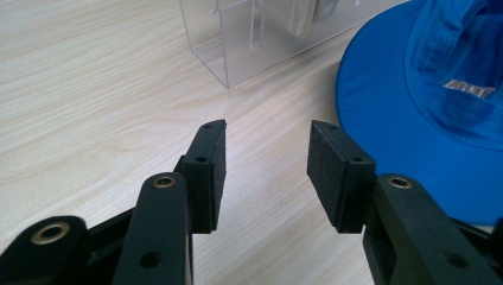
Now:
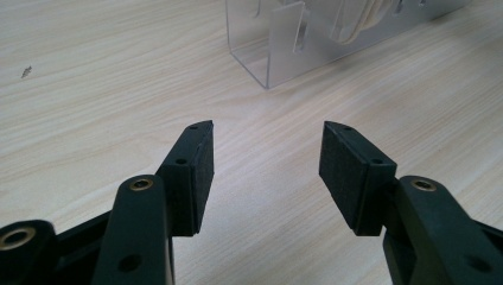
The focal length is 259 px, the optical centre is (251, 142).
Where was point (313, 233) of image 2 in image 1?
[272, 234]
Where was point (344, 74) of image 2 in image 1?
[308, 67]
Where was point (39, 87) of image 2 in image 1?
out of view
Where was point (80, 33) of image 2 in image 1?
[32, 38]
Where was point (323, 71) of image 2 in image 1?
[286, 66]
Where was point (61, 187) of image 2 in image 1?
[12, 205]
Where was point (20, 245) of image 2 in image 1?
on the gripper
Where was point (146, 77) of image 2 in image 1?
[104, 83]
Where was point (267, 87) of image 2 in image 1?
[228, 86]
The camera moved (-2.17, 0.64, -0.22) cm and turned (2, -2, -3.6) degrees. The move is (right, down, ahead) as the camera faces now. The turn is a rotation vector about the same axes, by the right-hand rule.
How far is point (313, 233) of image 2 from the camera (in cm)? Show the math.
Same point in image 1: (272, 234)
Lens distortion: small
Corrected for the turn = (272, 234) rotated by (-2, 2, 3.6) degrees = (275, 246)
Parallax in x = 275 − 313 = -38 px
Pixels from centre = 275 − 251 = 24 px
Depth = (focal length × move right − pixels from centre × move ahead) / parallax = (259 × (-2.17) − 24 × (-0.22)) / (-38) = (-562.03 − (-5.28)) / (-38) = -556.75 / (-38) = 14.7 cm
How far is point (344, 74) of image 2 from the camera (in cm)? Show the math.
Same point in image 1: (308, 67)
Lens distortion: small
Corrected for the turn = (308, 67) rotated by (-2, 2, 3.6) degrees = (321, 80)
Parallax in x = 321 − 344 = -23 px
Pixels from centre = 321 − 251 = 70 px
Depth = (focal length × move right − pixels from centre × move ahead) / parallax = (259 × (-2.17) − 70 × (-0.22)) / (-23) = (-562.03 − (-15.4)) / (-23) = -546.63 / (-23) = 23.8 cm
